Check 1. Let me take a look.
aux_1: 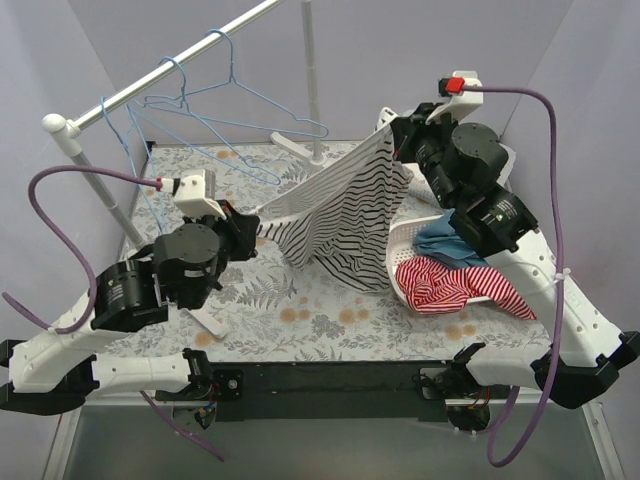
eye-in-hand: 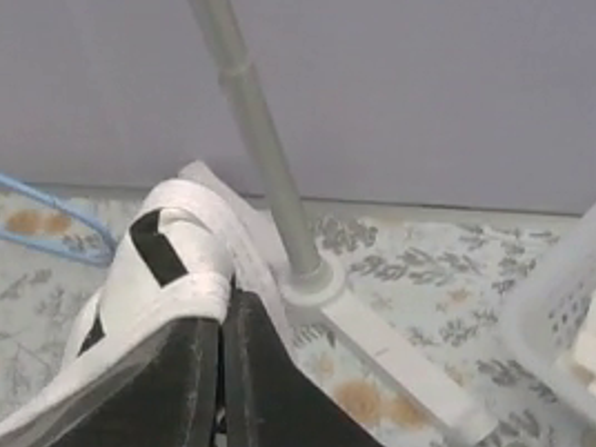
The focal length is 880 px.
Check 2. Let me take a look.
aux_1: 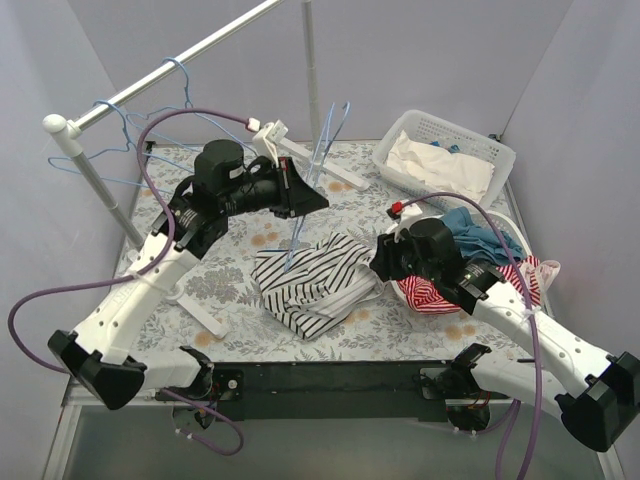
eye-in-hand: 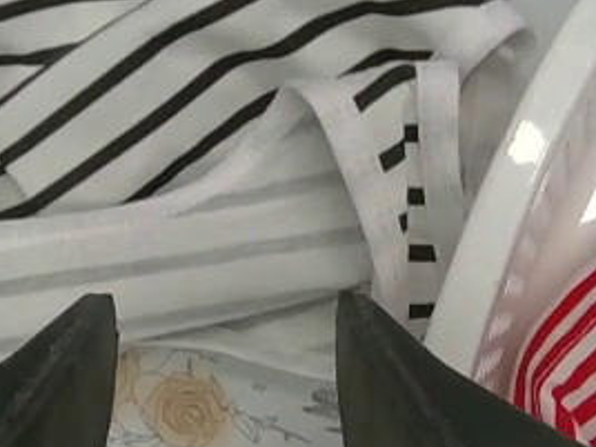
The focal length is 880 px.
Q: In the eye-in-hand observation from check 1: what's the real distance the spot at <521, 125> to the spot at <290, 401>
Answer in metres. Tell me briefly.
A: Best guess: 0.64m.
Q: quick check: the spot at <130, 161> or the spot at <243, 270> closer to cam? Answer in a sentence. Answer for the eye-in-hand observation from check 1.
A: It looks like the spot at <243, 270> is nearer.
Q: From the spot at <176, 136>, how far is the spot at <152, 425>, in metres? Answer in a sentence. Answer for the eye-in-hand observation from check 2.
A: That's roughly 0.11m.
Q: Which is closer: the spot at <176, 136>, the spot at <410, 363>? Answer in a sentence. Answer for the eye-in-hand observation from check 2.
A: That's the spot at <410, 363>.
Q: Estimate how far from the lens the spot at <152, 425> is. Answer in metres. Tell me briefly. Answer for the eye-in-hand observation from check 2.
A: 0.31m from the camera.
